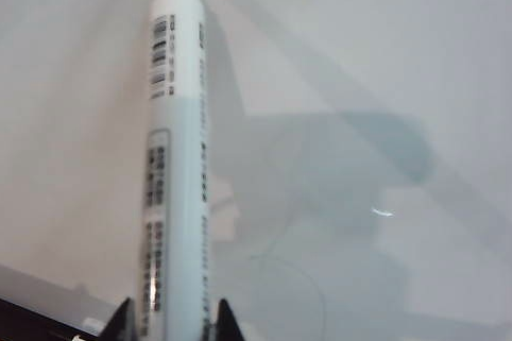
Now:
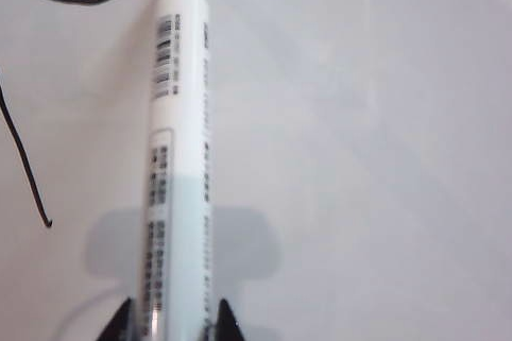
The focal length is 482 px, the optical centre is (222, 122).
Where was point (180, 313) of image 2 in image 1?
moved
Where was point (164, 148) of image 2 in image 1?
moved
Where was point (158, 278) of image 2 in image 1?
moved
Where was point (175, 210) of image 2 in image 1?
moved
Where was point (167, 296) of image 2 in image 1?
moved
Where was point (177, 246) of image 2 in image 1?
moved
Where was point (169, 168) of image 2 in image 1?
moved
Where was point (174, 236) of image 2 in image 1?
moved
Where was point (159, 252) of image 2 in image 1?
moved
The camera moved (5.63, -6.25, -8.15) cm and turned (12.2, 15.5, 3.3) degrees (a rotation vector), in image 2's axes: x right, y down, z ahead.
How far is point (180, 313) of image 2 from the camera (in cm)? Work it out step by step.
In image 1: it moved, so can't triangulate
Estimated depth ≈ 8.4 cm
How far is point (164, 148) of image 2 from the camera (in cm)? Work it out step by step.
In image 1: it moved, so can't triangulate
Estimated depth ≈ 10.5 cm
